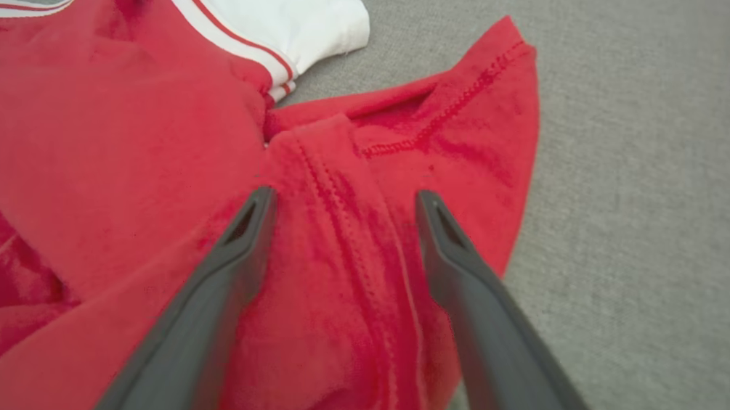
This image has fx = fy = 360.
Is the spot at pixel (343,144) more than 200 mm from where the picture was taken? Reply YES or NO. NO
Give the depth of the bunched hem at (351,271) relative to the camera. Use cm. 10.9
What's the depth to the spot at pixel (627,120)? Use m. 0.158
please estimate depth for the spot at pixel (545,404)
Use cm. 5.8
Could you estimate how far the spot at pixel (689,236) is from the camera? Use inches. 5.3
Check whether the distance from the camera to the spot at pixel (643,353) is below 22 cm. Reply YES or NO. YES
